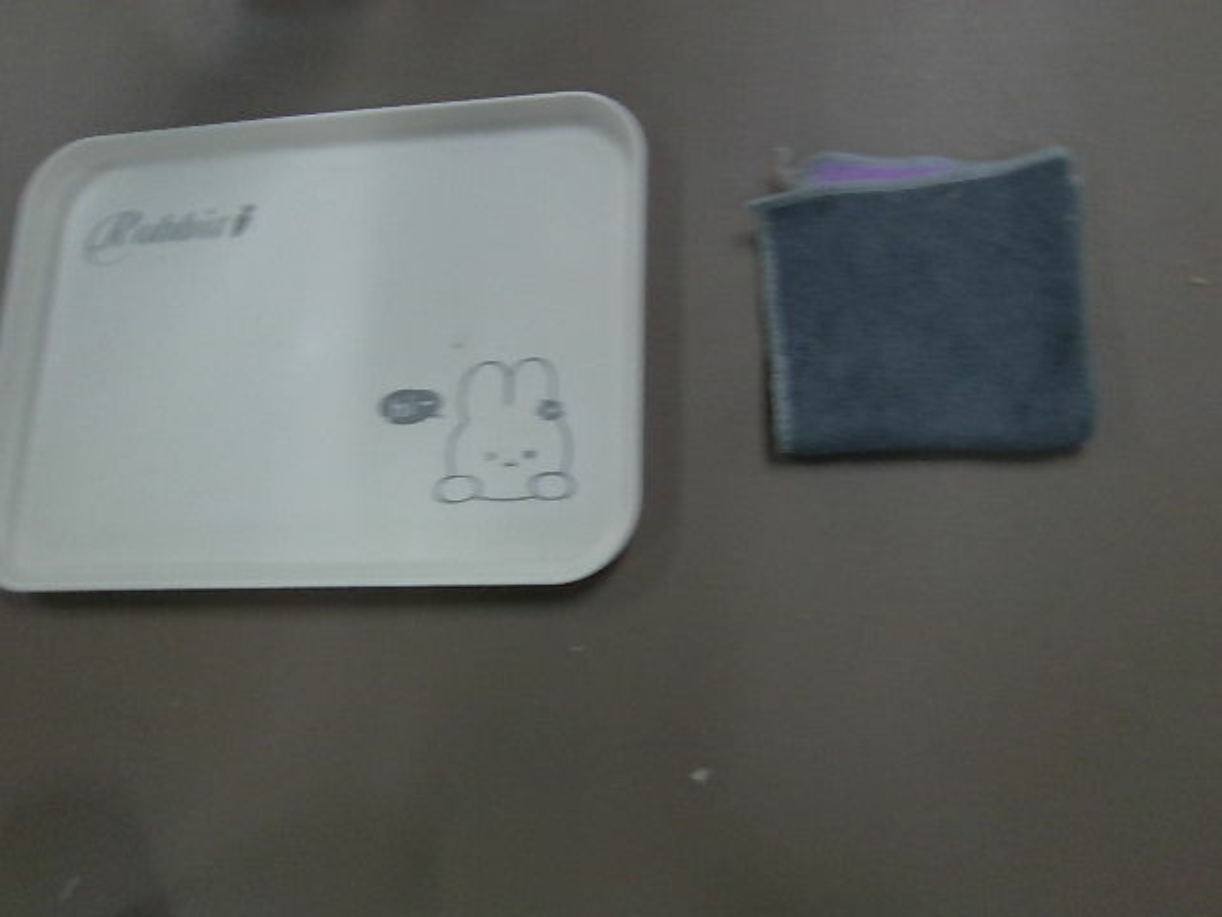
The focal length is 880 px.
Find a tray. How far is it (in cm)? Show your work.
Location: (316, 348)
Edges: (319, 114), (325, 584)
Size in pixels = sqrt((325 - 319)^2 + (584 - 114)^2) = 470 px
True size ≈ 21.9 cm
Distance from the camera = focal length * true size / size in pixels = 880 * 21.9 / 470 = 41.0 cm
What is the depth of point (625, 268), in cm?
38.4
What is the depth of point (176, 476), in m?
0.395
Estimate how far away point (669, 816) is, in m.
0.340
